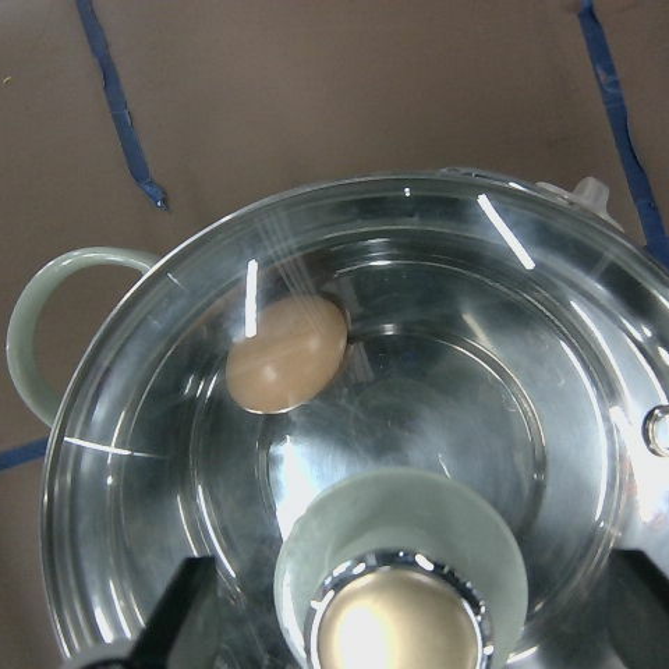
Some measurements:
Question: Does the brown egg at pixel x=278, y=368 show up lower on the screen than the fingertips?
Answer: Nope.

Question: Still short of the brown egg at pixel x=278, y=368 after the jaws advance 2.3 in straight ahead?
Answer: yep

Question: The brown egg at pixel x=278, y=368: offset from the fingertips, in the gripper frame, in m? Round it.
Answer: Move 0.05 m to the left, 0.03 m up and 0.11 m forward.

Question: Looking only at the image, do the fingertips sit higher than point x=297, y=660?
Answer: Yep.

